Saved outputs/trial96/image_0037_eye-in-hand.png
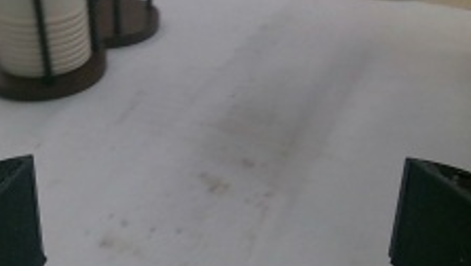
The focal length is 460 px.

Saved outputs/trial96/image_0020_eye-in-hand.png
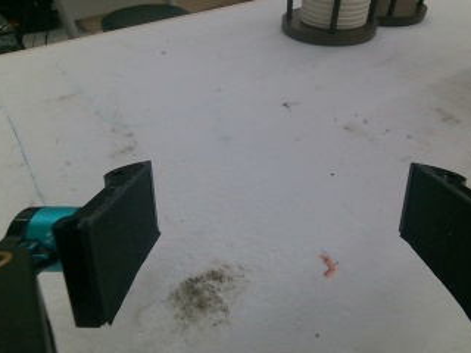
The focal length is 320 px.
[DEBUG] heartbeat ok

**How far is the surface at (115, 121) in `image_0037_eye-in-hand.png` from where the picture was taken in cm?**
31.8

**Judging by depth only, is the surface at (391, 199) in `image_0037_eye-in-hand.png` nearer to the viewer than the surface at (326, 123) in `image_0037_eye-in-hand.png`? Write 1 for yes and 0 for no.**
1

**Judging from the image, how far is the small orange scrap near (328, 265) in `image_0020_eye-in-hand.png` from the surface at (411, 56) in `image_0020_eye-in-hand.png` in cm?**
26.6

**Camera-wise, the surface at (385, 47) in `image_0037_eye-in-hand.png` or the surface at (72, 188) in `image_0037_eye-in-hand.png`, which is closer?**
surface at (72, 188) in `image_0037_eye-in-hand.png`

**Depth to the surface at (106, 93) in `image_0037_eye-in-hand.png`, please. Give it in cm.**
34.8

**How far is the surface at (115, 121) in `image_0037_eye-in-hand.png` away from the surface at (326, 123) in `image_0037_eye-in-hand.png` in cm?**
15.2

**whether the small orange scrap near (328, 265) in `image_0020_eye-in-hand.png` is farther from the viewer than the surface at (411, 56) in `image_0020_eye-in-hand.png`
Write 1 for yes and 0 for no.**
0

